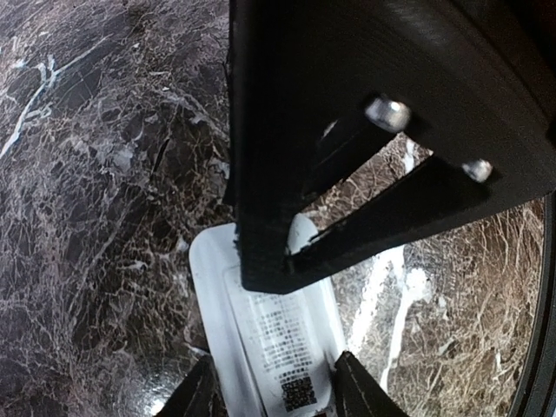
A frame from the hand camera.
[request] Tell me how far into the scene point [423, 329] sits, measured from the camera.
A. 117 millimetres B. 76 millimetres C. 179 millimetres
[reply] A
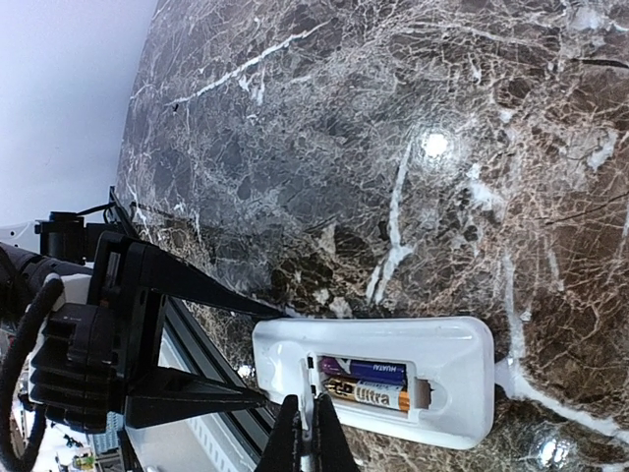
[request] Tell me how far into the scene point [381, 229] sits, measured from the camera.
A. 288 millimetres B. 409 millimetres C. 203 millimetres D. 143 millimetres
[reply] D
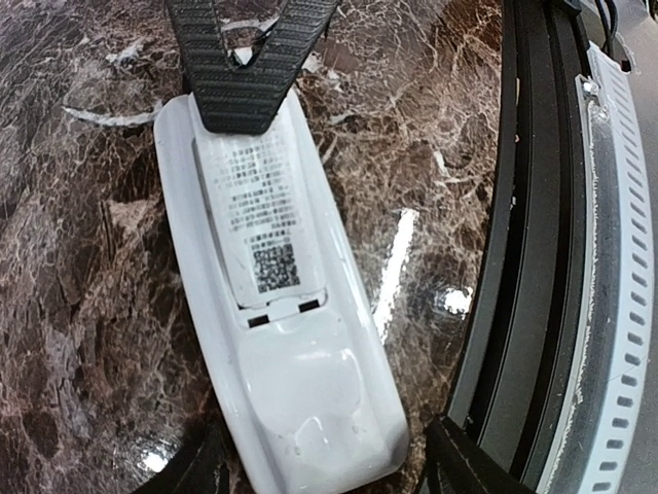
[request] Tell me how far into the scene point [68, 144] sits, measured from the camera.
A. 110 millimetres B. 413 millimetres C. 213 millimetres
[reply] A
